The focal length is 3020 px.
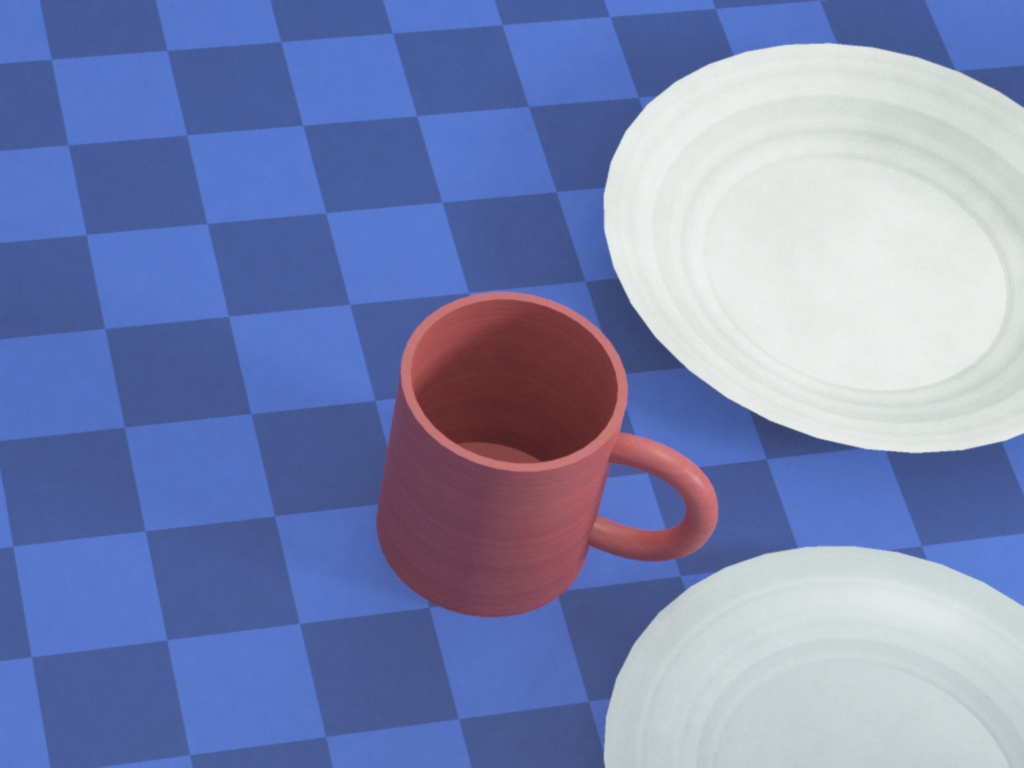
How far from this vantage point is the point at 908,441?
99.9 centimetres

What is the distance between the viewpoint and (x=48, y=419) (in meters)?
0.984

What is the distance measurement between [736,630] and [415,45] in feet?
0.913

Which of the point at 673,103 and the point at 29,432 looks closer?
the point at 29,432

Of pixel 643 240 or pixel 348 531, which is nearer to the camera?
pixel 348 531

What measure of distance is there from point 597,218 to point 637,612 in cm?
16.8

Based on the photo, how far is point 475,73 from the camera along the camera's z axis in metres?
1.108

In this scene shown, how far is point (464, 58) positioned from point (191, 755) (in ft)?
1.035

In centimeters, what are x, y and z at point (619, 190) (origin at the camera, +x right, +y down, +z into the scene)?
(3.7, -6.7, 105.2)

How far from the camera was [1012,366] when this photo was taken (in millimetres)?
1041

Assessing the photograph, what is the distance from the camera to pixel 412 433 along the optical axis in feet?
2.993

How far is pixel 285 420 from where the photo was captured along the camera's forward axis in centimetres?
99.7

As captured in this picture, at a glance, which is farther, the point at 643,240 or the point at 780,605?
the point at 643,240

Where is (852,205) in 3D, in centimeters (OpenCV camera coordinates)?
(12.2, -6.4, 108.6)

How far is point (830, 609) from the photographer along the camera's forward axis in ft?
3.165

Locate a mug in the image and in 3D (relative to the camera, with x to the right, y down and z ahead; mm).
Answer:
(516, 411), at (1, 9, 982)

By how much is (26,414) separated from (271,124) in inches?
6.18

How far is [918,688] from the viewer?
0.959 m
